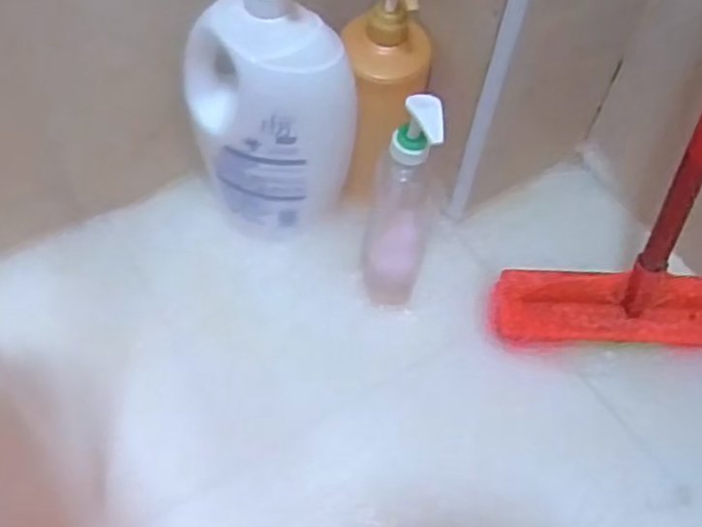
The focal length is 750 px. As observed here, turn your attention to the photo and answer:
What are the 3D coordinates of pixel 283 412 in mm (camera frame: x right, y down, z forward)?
(-57, 126, 631)

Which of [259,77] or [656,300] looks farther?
[656,300]

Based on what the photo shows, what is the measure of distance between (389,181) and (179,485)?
299 millimetres

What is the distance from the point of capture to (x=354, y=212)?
2.324 ft

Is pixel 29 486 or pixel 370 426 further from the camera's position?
pixel 370 426

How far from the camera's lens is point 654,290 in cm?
62.9

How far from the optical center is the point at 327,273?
715 mm

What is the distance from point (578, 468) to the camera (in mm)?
618

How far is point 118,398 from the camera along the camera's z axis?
24.43 inches

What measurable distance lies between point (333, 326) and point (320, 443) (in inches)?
4.33

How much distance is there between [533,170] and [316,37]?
0.31 m

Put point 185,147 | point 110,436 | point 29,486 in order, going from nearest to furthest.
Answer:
1. point 29,486
2. point 110,436
3. point 185,147

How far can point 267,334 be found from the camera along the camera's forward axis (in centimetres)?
67.1

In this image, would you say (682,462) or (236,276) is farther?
(236,276)

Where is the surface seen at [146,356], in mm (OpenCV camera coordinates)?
(-176, 80, 644)

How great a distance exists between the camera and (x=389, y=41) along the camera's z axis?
0.63 meters

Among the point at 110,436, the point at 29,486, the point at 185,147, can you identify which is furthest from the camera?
the point at 185,147

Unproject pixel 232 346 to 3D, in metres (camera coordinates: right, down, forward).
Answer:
(-0.105, 0.073, 0.662)

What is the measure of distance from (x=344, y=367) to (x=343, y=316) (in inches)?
2.14

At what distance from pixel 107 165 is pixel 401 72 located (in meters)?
0.27

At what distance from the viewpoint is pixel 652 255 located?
2.005 ft

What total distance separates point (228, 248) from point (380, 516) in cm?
29.4

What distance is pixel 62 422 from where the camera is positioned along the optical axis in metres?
0.59
